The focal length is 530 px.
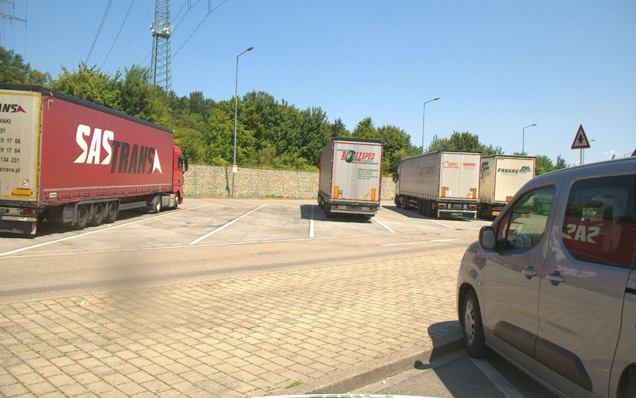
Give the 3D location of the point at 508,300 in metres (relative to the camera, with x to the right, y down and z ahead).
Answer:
(1.53, 0.82, 4.41)

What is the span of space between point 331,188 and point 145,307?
2015 centimetres

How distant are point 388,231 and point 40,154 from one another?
13.7 m

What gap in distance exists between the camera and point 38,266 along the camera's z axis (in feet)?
34.2

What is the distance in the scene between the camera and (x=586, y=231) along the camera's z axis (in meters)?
3.78

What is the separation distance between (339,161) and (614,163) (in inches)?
920

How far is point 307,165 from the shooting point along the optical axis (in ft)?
192

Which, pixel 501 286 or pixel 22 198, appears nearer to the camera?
pixel 501 286

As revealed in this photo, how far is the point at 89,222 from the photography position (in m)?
18.2

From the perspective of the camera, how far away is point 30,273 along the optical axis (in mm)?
9622

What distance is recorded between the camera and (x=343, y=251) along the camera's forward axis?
14074 millimetres

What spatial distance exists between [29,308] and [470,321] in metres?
4.85

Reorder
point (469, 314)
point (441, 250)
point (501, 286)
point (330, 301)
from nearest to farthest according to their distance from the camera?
point (501, 286) < point (469, 314) < point (330, 301) < point (441, 250)

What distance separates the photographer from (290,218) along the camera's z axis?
1054 inches

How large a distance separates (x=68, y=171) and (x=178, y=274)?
8.66m

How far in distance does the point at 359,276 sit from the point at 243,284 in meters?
2.20

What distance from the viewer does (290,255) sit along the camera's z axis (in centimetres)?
1298

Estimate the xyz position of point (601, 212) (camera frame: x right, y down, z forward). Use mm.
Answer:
(1763, 100, 3387)

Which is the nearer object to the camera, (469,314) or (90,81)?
(469,314)

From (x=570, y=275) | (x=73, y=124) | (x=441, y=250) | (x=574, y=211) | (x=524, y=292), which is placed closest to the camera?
(x=570, y=275)

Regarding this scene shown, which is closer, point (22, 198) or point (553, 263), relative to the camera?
point (553, 263)

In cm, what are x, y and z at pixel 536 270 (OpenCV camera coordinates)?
(159, 53, 399)

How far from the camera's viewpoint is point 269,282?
8.25 metres
